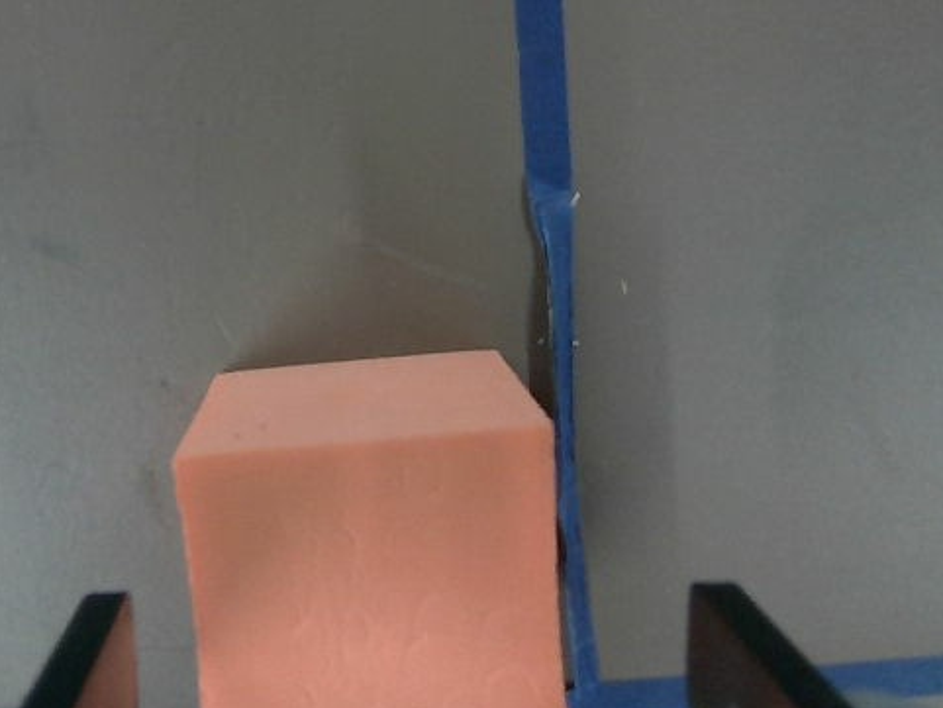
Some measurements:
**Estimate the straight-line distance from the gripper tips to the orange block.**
approx. 0.030 metres

